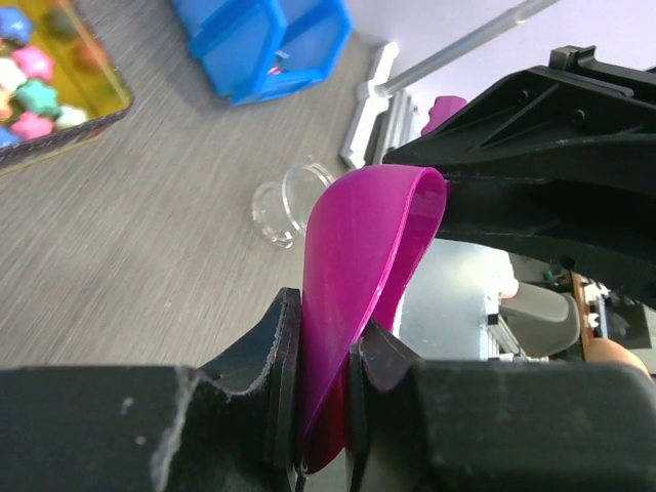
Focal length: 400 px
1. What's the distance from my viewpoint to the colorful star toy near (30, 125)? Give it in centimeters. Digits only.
25.6
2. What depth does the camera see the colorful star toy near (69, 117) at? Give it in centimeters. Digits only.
27.8
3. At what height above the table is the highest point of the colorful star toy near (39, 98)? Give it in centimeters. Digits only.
2.1
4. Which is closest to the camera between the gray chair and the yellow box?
yellow box
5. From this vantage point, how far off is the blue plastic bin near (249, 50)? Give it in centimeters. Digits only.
36.9
